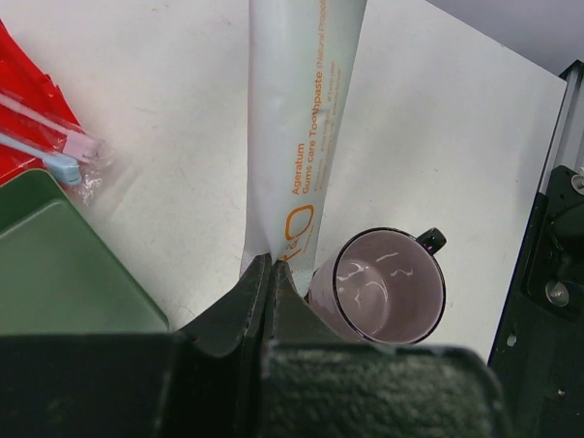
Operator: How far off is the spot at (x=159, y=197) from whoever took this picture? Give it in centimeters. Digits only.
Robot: 38.4
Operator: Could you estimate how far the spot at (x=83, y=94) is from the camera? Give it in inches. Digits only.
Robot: 16.0
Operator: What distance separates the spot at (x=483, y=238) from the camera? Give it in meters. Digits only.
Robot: 0.447
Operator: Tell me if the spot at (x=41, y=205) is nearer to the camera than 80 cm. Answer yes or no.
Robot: yes
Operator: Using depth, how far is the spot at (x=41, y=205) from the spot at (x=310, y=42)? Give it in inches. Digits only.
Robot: 13.4
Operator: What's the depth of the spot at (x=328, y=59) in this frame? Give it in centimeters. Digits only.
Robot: 11.6
